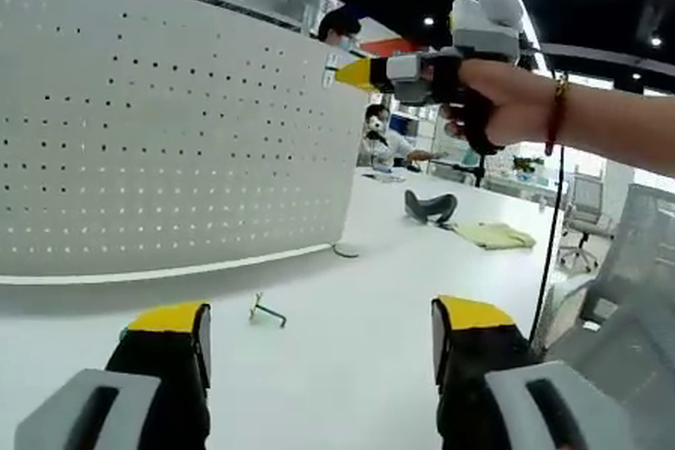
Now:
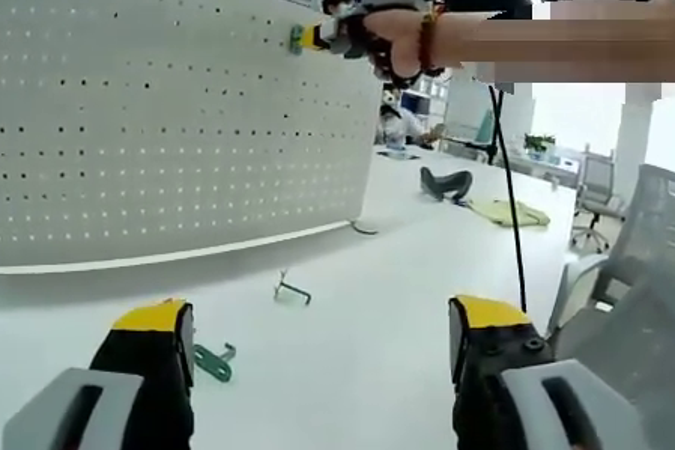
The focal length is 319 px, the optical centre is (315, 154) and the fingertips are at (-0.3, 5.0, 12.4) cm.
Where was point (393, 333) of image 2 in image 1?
[371, 355]
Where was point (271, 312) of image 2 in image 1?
[248, 333]
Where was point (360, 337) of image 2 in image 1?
[336, 360]
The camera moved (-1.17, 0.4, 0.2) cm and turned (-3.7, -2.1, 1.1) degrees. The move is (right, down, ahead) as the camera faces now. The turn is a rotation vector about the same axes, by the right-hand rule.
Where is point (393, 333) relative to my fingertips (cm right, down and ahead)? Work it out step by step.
Same point in image 1: (371, 355)
Lens distortion: too large to triangulate
Estimated depth ≈ 31.2 cm
Right of the camera ≈ 8.7 cm
Down from the camera ≈ 20.1 cm
From the fingertips = (right, down, depth) − fingertips = (8.7, 20.1, 31.2) − (-0.3, 5.0, 12.4) = (9.0, 15.1, 18.8) cm
Between the fingers? no
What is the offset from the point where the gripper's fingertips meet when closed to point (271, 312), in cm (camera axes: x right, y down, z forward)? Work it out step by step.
Same point in image 1: (248, 333)
Lens distortion: too large to triangulate
Estimated depth ≈ 32.9 cm
Right of the camera ≈ -5.0 cm
Down from the camera ≈ 17.9 cm
From the fingertips = (right, down, depth) − fingertips = (-5.0, 17.9, 32.9) − (-0.3, 5.0, 12.4) = (-4.7, 12.9, 20.5) cm
Between the fingers? no
